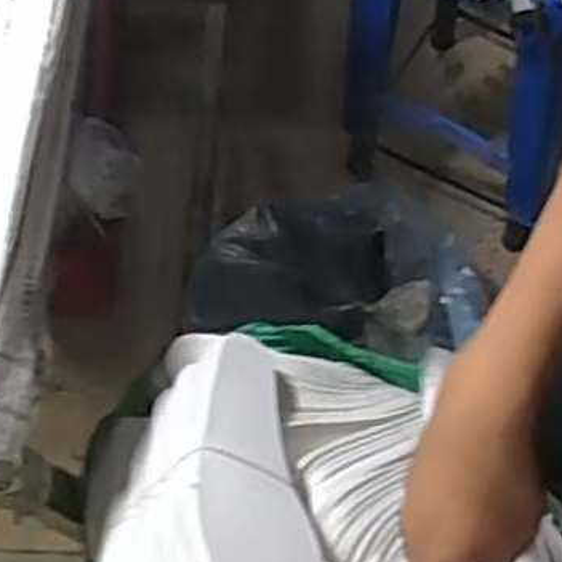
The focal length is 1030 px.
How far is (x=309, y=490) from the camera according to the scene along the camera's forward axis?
0.731m

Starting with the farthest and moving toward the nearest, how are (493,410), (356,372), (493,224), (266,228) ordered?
(493,224), (266,228), (356,372), (493,410)

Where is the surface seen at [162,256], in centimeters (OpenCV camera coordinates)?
(-16.7, -3.5, 148.8)

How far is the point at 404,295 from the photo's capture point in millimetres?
1331

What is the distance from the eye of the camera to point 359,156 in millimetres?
1636

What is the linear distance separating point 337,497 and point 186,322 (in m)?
0.612

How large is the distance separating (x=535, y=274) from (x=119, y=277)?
1.029 meters

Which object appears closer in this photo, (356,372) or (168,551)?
(168,551)

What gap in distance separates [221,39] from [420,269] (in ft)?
2.036

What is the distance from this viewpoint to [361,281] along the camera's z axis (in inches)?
52.89

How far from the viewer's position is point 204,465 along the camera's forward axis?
26.19 inches

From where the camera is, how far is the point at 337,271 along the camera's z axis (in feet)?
4.413

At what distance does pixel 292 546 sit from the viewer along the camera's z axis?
64.6cm

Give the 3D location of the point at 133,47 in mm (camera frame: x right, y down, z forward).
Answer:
(-232, -372, 1662)

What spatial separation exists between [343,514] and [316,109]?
119.3 centimetres

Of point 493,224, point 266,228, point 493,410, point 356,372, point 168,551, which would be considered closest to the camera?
point 493,410

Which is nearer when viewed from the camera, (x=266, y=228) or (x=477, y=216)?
(x=266, y=228)

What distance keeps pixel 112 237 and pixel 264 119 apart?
442 millimetres

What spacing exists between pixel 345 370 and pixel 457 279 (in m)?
0.511

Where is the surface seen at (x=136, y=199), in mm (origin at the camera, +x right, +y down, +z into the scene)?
(-205, -118, 1502)

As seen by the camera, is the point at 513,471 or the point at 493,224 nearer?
the point at 513,471

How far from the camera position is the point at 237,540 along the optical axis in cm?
62.5

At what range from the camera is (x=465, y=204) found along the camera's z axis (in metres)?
1.592
